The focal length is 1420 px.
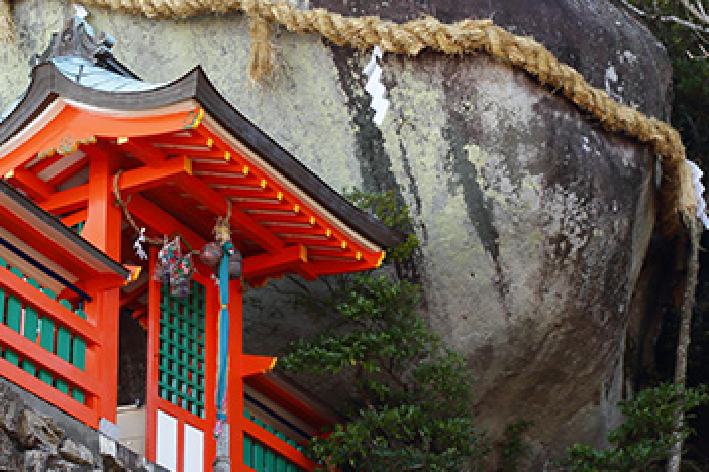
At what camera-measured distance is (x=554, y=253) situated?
1327 centimetres

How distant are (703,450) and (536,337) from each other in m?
3.93

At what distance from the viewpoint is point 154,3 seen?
13.7 meters

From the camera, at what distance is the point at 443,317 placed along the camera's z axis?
1304cm

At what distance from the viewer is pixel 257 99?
13436mm

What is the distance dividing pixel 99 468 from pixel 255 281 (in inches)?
115

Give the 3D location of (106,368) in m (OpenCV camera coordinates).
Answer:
(-1.51, 0.80, 8.64)

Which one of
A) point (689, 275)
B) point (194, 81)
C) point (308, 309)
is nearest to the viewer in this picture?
point (194, 81)

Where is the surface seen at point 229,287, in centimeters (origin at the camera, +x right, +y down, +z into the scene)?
(-88, 36, 997)

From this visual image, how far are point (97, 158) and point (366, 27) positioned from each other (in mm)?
4709

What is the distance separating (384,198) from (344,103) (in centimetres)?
135

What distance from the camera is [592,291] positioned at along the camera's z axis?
44.3 feet

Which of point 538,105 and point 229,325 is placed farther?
point 538,105

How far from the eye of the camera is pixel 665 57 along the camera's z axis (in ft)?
50.5

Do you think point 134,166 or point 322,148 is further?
point 322,148

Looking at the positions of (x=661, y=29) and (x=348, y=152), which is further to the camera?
(x=661, y=29)

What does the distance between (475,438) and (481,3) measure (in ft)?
14.8

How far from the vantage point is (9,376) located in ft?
25.8

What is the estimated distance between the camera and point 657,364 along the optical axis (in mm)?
16424

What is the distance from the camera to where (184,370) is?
983 cm

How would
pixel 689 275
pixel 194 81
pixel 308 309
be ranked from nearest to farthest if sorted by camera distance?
pixel 194 81 < pixel 308 309 < pixel 689 275

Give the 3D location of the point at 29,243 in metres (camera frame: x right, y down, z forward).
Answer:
(-1.92, 0.04, 8.35)

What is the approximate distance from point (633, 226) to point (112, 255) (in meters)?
6.53
